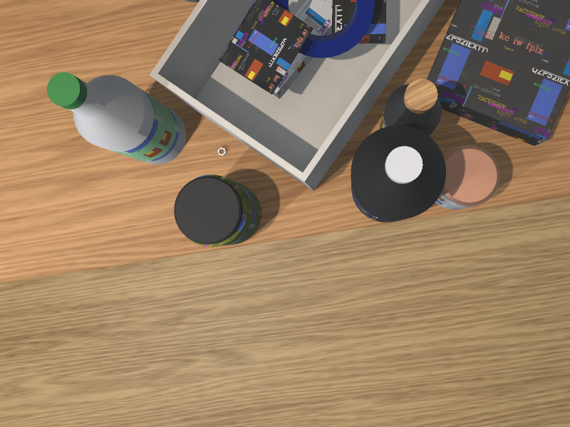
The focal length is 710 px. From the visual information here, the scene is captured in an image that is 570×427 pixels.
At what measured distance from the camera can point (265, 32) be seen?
2.493ft

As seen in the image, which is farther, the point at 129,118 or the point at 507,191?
the point at 507,191

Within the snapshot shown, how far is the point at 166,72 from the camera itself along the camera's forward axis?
2.520ft

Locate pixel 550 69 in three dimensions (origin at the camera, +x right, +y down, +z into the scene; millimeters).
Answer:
(306, -166, 816)

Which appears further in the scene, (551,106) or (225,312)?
(225,312)

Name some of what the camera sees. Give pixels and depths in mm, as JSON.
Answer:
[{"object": "box", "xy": [266, 44], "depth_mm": 763}, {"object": "bottle", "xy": [413, 107], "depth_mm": 662}]

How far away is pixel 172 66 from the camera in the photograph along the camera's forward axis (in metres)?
0.774

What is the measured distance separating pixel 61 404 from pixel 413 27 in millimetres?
1207

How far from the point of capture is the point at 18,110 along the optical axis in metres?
0.940

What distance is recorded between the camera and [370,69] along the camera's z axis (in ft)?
2.934

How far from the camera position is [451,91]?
82.7cm

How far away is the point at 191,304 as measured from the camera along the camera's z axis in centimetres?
154.8

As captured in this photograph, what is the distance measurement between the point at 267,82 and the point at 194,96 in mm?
161

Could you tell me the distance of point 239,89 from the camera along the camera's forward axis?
2.984 ft

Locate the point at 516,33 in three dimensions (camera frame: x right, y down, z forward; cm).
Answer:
(26.8, -20.9, 82.1)

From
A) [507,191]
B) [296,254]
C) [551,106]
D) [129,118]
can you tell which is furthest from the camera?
[296,254]

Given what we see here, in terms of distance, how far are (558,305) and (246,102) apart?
90.3cm

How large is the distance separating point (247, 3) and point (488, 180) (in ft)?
1.180
